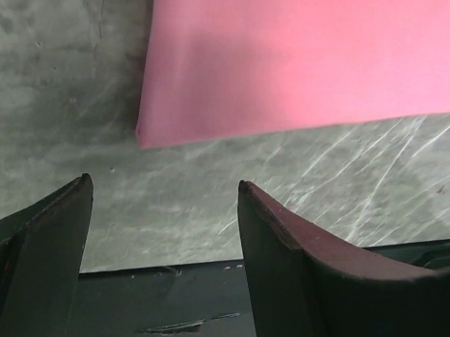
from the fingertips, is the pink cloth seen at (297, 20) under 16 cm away yes
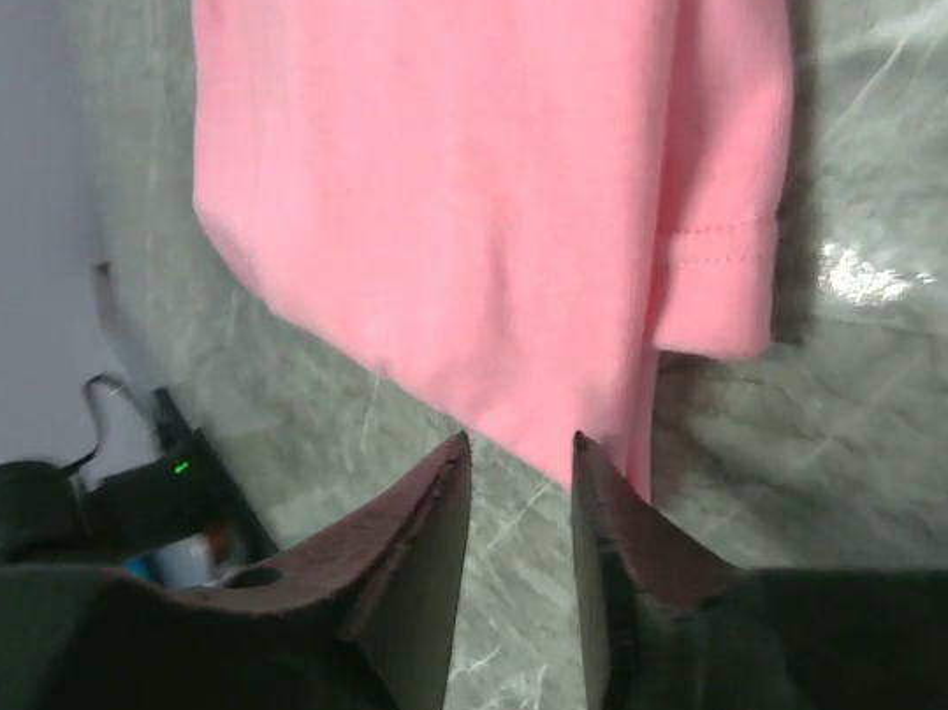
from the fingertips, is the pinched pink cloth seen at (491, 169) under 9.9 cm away yes
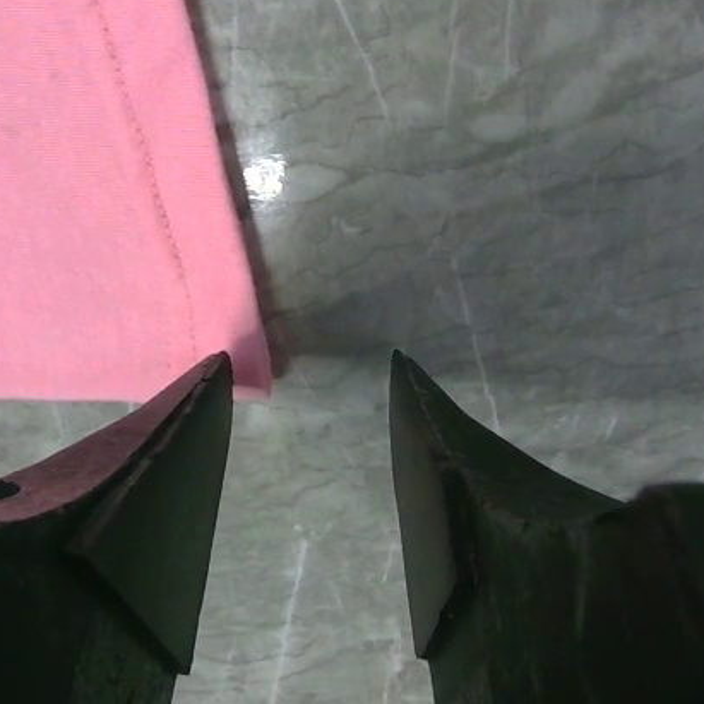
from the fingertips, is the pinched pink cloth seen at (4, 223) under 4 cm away no
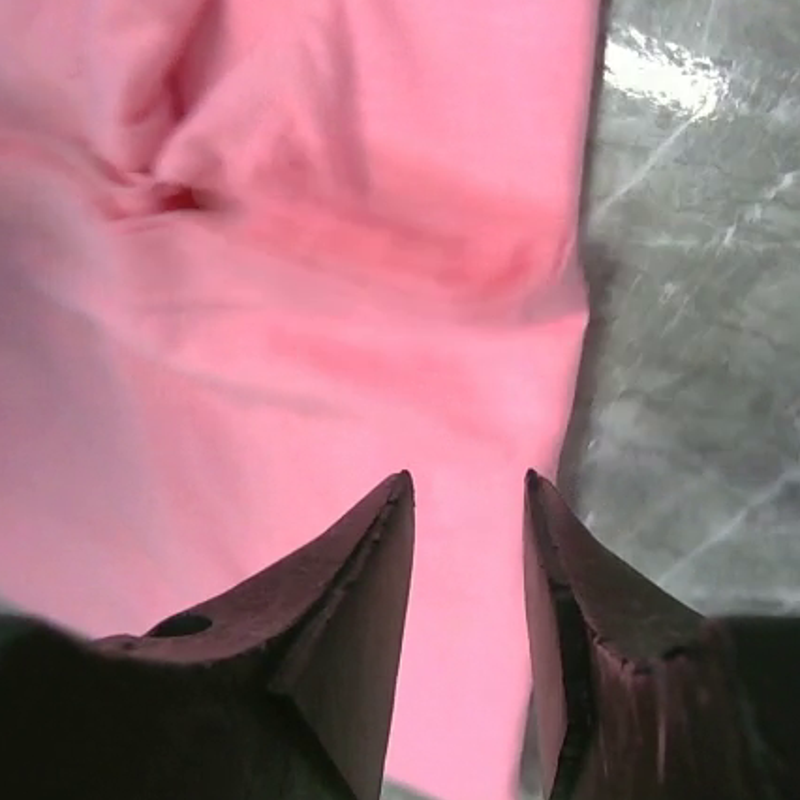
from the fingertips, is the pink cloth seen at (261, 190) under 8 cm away no
